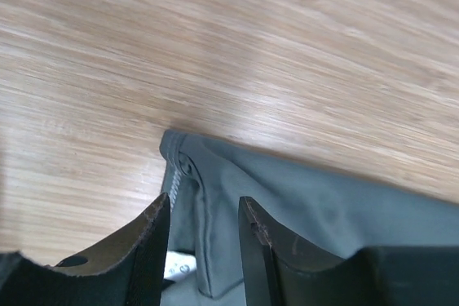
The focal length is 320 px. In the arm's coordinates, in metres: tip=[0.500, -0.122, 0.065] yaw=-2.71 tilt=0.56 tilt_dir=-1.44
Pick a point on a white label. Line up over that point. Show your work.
White label: pixel (181, 263)
Going straight down, the gripper lands at: (194, 169)
Offset right in the picture ≈ -0.008 m
Offset up in the picture ≈ -0.071 m
Picture right, in the arm's axes = (cos(yaw), sin(yaw)) = (cos(-2.71), sin(-2.71)) = (-0.908, -0.418)
Picture up, in the arm's axes = (-sin(yaw), cos(yaw)) = (0.418, -0.908)
Move = offset right × picture right + offset up × picture up = -0.008 × (-0.908, -0.418) + (-0.071) × (0.418, -0.908) = (-0.022, 0.068) m
Goal = tip + move = (0.500, -0.122) + (-0.022, 0.068) = (0.478, -0.054) m
Length of the move = √((-0.022)² + 0.068²) = 0.071 m
Lined up to begin with (within 0.02 m)? 0.071 ≥ 0.02, so no
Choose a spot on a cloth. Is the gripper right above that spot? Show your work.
Cloth: pixel (346, 213)
Going straight down, the gripper lands at: (194, 169)
Offset right in the picture ≈ 0.105 m
Offset up in the picture ≈ -0.040 m
Picture right, in the arm's axes = (cos(yaw), sin(yaw)) = (cos(-2.71), sin(-2.71)) = (-0.908, -0.418)
Picture up, in the arm's axes = (-sin(yaw), cos(yaw)) = (0.418, -0.908)
Move = offset right × picture right + offset up × picture up = 0.105 × (-0.908, -0.418) + (-0.040) × (0.418, -0.908) = (-0.112, -0.008) m
Goal = tip + move = (0.500, -0.122) + (-0.112, -0.008) = (0.388, -0.130) m
Length of the move = √((-0.112)² + (-0.008)²) = 0.112 m
Lined up (within 0.02 m)? 0.112 ≥ 0.02, so no
